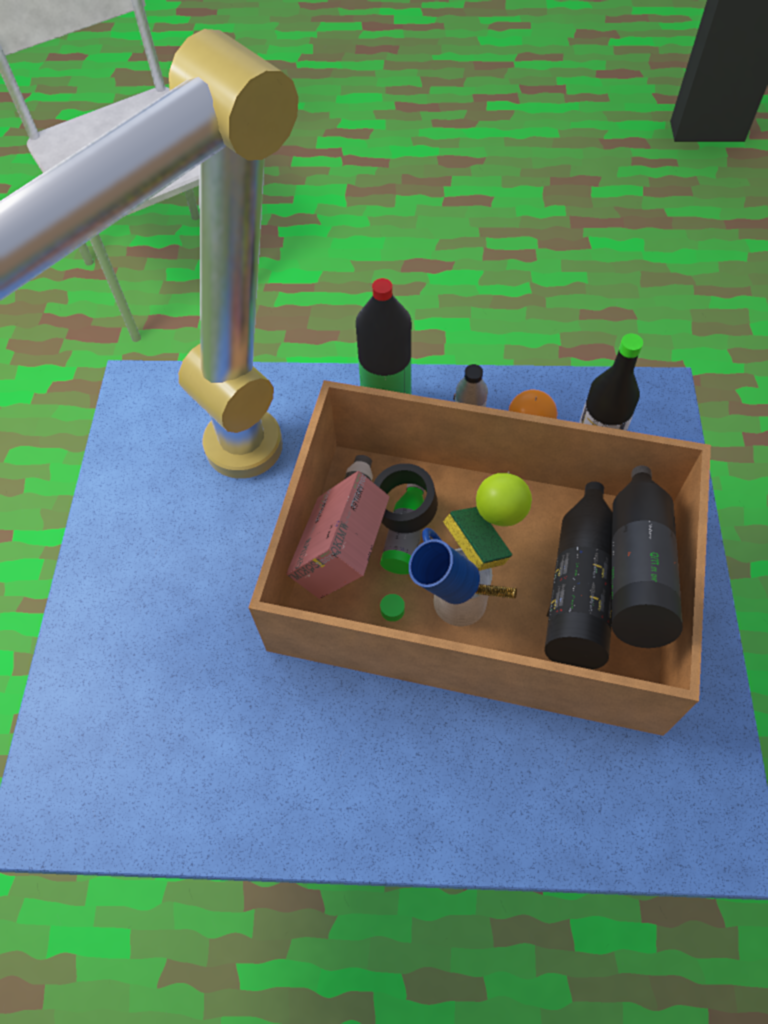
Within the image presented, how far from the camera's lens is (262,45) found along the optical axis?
327.3 cm

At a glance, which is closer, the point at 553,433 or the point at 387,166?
the point at 553,433

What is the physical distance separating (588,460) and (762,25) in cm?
204.5

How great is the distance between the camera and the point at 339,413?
54.55 inches

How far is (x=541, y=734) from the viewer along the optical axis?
1.221 meters

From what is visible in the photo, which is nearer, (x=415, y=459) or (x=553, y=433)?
(x=553, y=433)

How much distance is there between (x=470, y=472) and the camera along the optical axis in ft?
4.728

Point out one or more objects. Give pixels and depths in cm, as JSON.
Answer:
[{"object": "sponge", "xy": [477, 538], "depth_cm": 122.3}]

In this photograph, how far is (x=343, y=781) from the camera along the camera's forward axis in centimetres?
119.5

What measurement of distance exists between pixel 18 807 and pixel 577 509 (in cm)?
91.9

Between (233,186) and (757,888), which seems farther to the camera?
(757,888)

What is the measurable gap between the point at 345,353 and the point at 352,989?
5.400 feet

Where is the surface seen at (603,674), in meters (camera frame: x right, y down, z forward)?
(0.284, 0.210, 1.088)

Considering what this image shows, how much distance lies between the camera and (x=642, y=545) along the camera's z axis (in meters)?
1.138

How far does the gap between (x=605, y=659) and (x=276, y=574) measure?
0.478m

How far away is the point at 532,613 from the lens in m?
1.311

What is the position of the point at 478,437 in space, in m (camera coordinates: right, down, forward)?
(0.152, -0.120, 1.356)

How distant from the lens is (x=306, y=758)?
47.71 inches
